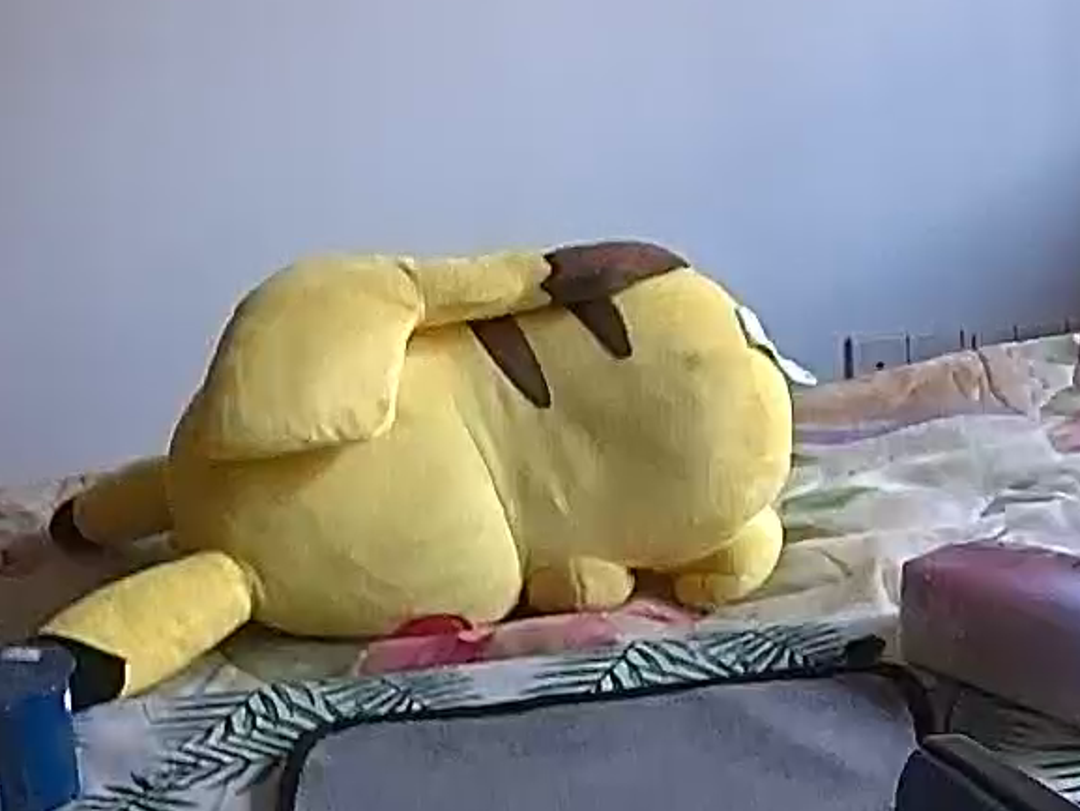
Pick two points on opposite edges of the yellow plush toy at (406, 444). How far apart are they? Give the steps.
True size: about 22.1 cm
Edges: (378, 258), (433, 616)
Apparent size = sqrt((433 - 378)^2 + (616 - 258)^2) = 362 px
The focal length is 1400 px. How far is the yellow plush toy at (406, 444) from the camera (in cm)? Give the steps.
Distance from the camera = focal length * true size / apparent size = 1400 * 22.1 / 362 = 85.5 cm
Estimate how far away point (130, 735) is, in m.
0.708
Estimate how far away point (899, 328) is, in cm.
191.3
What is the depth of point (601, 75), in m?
1.816
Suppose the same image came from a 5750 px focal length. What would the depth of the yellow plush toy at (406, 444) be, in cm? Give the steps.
Distance from the camera = focal length * true size / apparent size = 5750 * 22.1 / 362 = 351.0 cm
